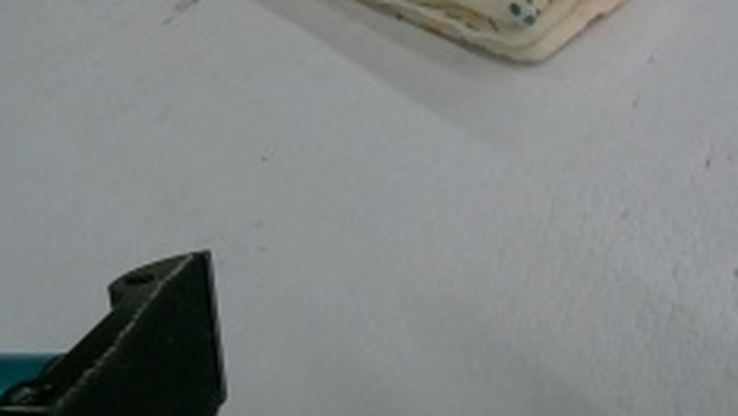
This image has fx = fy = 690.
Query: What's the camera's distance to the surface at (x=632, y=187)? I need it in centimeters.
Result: 16.7
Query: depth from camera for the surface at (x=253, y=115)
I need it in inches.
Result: 8.4
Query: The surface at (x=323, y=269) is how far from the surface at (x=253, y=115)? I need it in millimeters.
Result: 65
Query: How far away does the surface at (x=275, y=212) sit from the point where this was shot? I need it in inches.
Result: 7.3
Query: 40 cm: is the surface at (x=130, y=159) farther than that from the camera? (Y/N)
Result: N.
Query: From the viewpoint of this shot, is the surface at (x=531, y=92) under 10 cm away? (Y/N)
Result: N.
